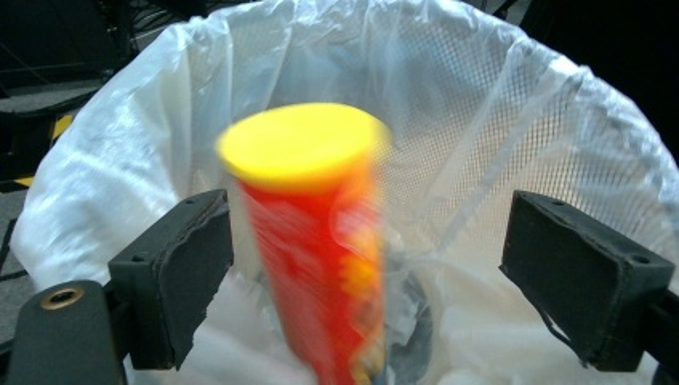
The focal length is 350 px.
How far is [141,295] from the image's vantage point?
66 millimetres

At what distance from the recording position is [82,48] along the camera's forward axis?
1390mm

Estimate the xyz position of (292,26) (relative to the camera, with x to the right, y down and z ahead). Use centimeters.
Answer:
(-2.7, -9.9, 20.7)

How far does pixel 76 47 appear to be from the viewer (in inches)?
54.14

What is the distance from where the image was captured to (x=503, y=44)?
19.8 centimetres

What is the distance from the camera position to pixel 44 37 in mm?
1312

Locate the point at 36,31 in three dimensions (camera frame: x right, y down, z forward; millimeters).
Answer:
(-1127, -599, 1287)

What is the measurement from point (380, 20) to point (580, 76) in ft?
0.380

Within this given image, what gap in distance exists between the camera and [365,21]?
0.215 meters

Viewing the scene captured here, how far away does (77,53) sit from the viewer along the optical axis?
1.396 metres

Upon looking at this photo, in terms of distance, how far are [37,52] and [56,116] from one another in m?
0.269

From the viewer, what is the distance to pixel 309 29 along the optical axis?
212mm

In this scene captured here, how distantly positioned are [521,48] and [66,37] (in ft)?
5.618

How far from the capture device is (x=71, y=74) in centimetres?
144.2

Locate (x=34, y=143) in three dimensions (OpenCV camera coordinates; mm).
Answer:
(-1076, -171, 1218)
